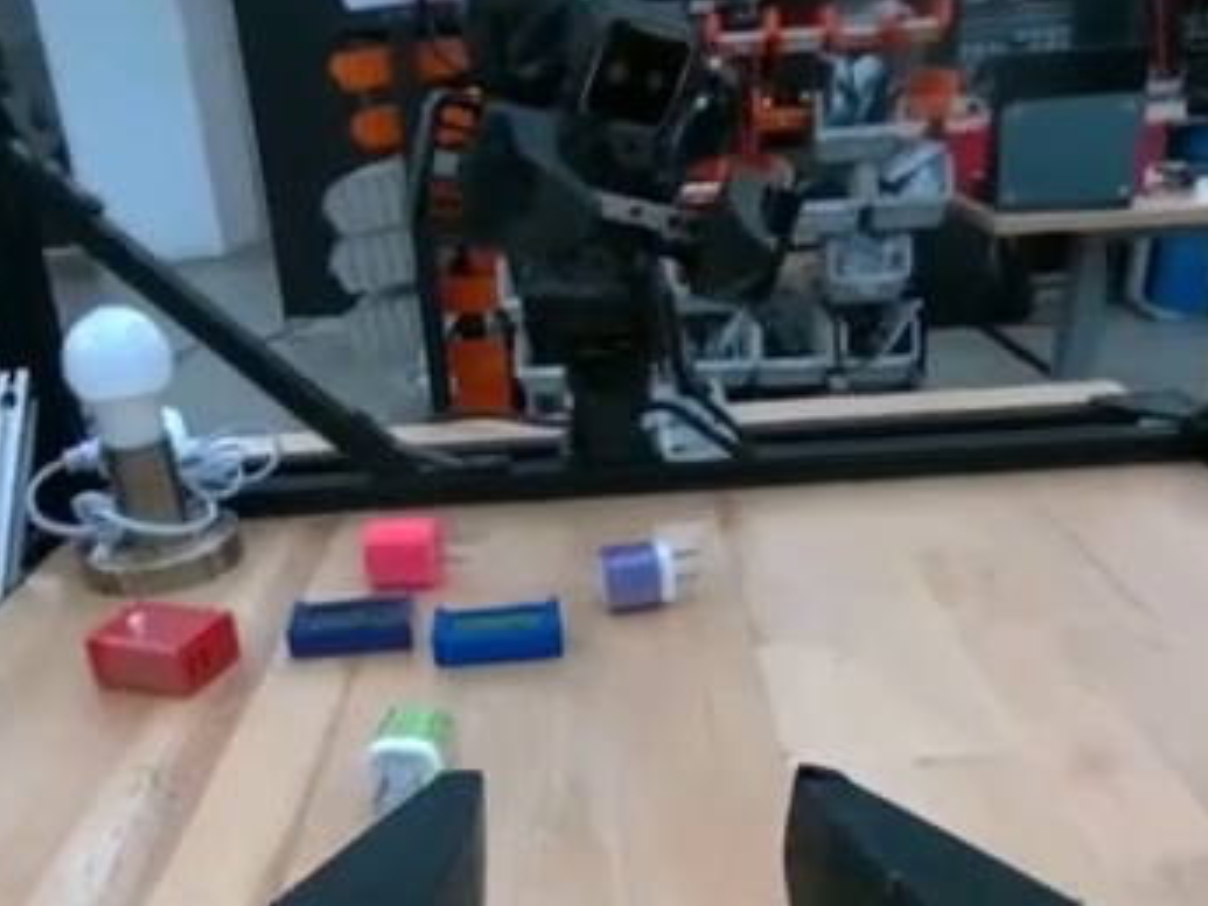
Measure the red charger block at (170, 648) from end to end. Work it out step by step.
Physical size ≈ 6.9 cm
Endpoints: (89, 648), (239, 648)
Size in pixels = 239 - 89 = 150 px
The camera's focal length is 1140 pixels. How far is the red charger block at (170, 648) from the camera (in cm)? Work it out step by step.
Distance from the camera = focal length * physical size / size in pixels = 1140 * 6.9 / 150 = 52.4 cm
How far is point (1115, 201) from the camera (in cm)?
205.4
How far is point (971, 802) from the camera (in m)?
0.412
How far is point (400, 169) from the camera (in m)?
2.532
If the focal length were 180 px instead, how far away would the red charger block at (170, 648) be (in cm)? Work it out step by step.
Distance from the camera = focal length * physical size / size in pixels = 180 * 6.9 / 150 = 8.3 cm
